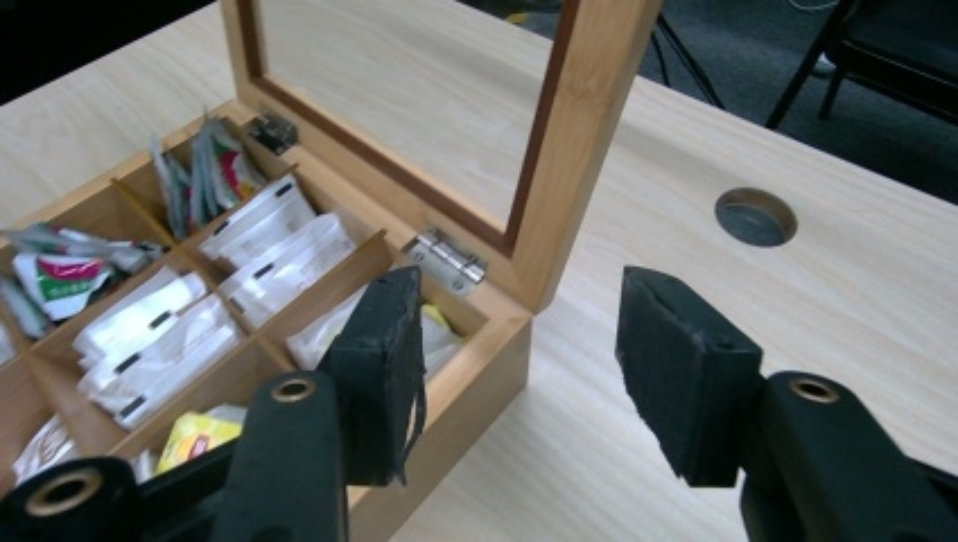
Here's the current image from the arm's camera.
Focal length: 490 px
What's the minimum gripper opening that fits around the hinge at <453, 265>? 18mm wide.
